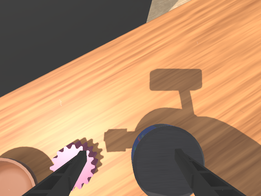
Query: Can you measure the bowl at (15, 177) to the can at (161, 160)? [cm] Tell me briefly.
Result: From the bowl at (15, 177) to the can at (161, 160) it is 18 centimetres.
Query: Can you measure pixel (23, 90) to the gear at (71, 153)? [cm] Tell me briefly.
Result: From pixel (23, 90) to the gear at (71, 153) it is 11 centimetres.
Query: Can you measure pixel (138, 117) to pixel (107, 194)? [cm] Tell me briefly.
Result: From pixel (138, 117) to pixel (107, 194) it is 11 centimetres.
